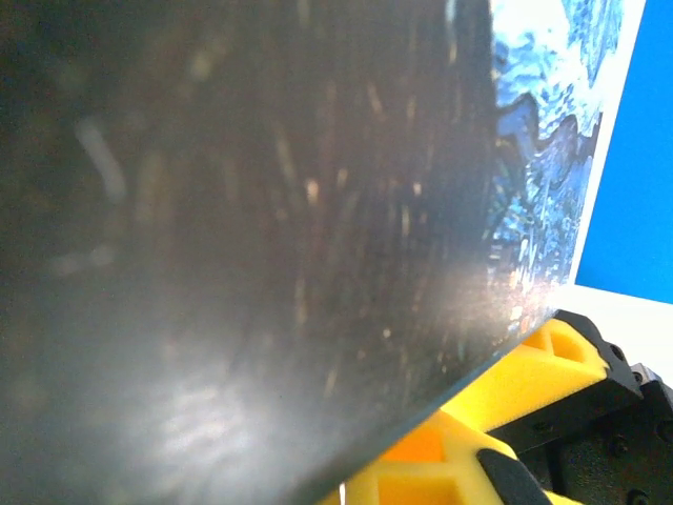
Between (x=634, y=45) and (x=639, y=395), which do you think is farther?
(x=634, y=45)

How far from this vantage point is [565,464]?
13.9 centimetres

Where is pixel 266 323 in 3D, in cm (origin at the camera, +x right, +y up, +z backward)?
(-0.7, -0.7, -4.1)

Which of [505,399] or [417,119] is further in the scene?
[505,399]

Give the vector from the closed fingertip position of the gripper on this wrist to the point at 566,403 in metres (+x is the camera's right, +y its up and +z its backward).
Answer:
(0.071, -0.013, -0.036)

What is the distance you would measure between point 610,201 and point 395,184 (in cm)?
56.6

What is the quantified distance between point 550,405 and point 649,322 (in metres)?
0.506

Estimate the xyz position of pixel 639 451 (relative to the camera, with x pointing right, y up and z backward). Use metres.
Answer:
(0.090, -0.059, -0.122)

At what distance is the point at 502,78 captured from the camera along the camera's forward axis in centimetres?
6.2

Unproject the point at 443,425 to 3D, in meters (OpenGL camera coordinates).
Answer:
(0.018, -0.030, -0.071)

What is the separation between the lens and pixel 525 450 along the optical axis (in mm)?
150

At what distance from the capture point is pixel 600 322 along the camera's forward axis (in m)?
0.545

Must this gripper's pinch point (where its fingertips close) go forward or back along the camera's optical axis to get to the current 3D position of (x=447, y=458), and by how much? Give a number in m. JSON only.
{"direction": "back", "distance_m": 0.031}

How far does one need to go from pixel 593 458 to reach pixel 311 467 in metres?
0.126

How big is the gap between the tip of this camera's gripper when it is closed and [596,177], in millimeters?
538

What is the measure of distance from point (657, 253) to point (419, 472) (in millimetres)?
578

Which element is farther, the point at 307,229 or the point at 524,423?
the point at 524,423

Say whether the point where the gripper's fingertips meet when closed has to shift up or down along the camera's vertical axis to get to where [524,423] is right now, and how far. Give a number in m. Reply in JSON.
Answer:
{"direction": "down", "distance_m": 0.024}

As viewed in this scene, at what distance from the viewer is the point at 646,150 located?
0.477m

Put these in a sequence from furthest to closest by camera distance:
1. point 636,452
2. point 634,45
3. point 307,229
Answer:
point 634,45, point 636,452, point 307,229

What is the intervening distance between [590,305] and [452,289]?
581 mm

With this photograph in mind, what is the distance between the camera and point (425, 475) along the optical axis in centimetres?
5.9

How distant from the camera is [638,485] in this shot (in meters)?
0.120

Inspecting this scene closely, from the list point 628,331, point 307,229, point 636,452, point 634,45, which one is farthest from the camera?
point 628,331

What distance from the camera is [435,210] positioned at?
0.187 feet

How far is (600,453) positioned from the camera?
0.429ft

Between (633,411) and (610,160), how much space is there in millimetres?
469
